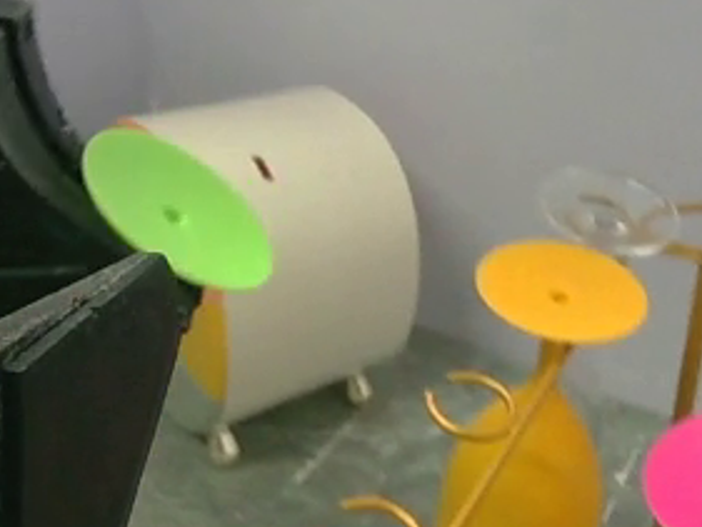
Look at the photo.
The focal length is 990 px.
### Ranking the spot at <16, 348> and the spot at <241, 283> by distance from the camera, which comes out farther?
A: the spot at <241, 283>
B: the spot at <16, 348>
A

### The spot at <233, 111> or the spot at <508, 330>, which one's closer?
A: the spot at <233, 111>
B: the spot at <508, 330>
A

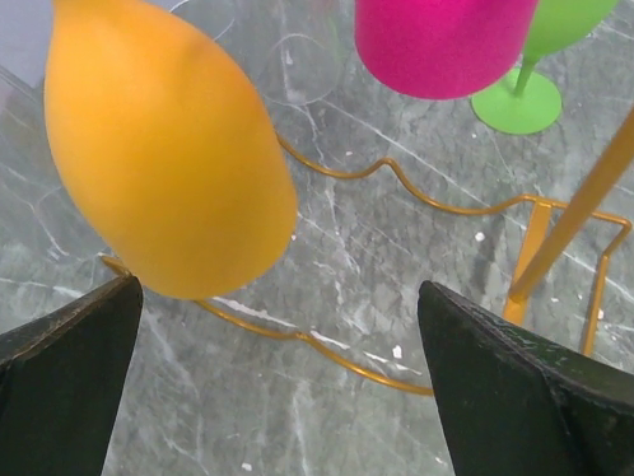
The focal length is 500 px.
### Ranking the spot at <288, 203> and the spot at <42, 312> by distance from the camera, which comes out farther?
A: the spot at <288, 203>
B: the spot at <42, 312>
B

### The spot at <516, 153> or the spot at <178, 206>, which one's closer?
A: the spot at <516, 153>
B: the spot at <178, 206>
B

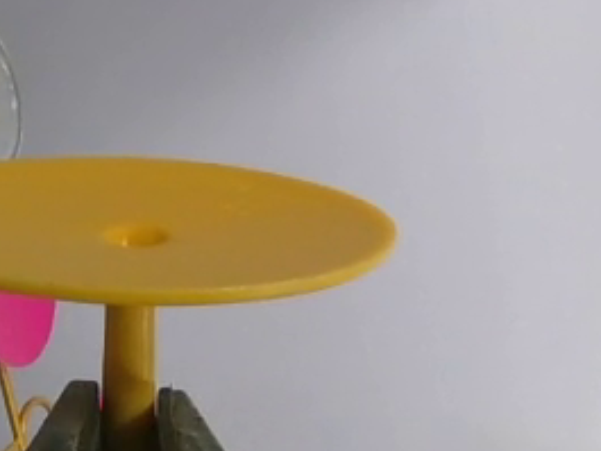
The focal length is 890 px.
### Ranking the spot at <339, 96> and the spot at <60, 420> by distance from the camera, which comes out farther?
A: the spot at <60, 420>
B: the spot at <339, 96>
B

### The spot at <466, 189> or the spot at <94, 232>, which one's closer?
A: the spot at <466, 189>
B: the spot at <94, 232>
B

